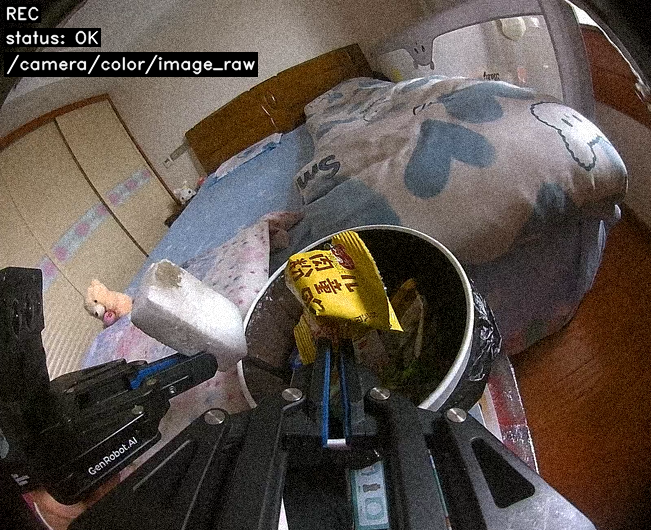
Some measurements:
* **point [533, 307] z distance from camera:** 364 mm
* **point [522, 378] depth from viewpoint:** 530 mm
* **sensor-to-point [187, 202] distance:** 2010 mm
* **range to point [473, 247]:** 236 mm
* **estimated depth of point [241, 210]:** 861 mm
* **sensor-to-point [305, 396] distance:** 79 mm
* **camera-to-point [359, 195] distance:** 298 mm
